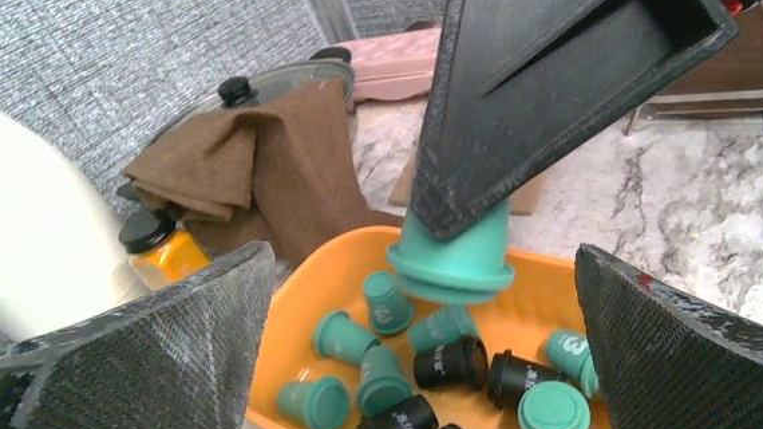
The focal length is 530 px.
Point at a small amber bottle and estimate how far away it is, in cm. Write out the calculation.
Location: (165, 252)
Opposite edges: (133, 267), (181, 231)
Apparent size = sqrt((181 - 133)**2 + (267 - 231)**2) = 60 px
True size ~ 4.7 cm
Depth = focal length * true size / apparent size = 530 * 4.7 / 60 = 41.5 cm
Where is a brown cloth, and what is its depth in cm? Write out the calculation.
Location: (263, 172)
Opposite edges: (229, 110), (287, 260)
Apparent size = sqrt((287 - 229)**2 + (260 - 110)**2) = 161 px
True size ~ 13.6 cm
Depth = focal length * true size / apparent size = 530 * 13.6 / 161 = 44.8 cm
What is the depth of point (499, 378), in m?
0.305
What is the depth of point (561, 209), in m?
0.458
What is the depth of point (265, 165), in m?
0.447
